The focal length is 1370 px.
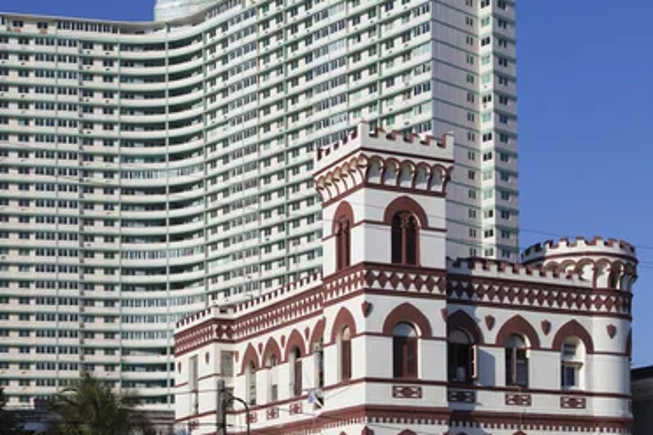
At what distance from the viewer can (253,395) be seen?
211ft

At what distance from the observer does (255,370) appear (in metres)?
64.5

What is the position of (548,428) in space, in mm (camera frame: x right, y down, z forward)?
(9200, 8765, 56456)

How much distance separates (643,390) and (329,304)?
17.3 meters

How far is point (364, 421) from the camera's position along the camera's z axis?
170 ft

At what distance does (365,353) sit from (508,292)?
7938 millimetres

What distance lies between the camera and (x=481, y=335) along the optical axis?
5580 cm

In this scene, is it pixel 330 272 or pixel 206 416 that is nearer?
pixel 330 272

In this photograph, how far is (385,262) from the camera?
174ft

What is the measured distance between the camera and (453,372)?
55523 millimetres

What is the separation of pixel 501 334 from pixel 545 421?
13.4 ft

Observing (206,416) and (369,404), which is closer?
(369,404)

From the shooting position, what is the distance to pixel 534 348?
187 feet

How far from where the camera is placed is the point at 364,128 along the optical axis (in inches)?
2087

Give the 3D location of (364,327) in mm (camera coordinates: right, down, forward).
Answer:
(1441, 4190, 52235)

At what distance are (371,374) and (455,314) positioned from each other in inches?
208

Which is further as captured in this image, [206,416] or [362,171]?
[206,416]

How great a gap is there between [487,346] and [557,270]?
5743 mm

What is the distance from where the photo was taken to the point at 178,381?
71.2 metres

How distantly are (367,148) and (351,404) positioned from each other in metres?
9.92

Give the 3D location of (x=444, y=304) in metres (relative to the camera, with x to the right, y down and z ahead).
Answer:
(4.66, 3.42, 53.80)
